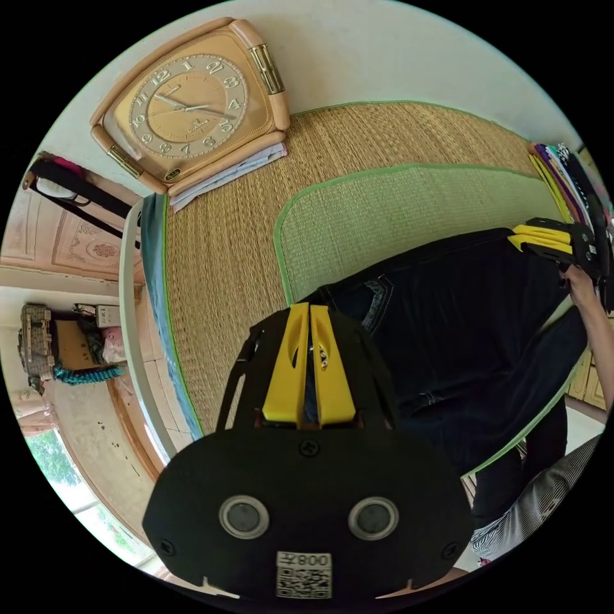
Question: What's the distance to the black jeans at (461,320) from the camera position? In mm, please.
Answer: 306

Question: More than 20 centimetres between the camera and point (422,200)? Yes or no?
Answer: yes

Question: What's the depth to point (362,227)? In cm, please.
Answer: 35.9

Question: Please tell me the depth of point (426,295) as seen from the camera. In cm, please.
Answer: 32.0

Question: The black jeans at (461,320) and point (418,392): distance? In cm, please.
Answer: 18.0

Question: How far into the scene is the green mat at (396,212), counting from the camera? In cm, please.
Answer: 34.5

